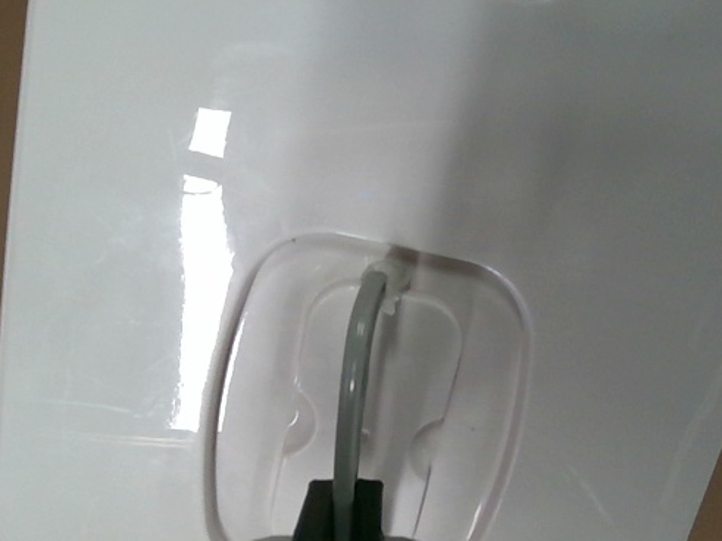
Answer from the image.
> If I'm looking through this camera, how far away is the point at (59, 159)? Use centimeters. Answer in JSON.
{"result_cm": 16.5}
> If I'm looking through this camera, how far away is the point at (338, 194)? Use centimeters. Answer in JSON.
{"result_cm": 16.9}
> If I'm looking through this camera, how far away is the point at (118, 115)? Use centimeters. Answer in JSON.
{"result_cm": 16.3}
